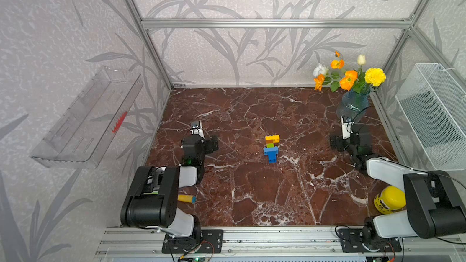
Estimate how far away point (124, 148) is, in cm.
89.2
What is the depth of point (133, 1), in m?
0.880
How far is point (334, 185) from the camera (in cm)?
88.1
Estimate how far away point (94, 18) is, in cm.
73.1
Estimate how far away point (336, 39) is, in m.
1.060
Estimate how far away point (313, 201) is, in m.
0.840
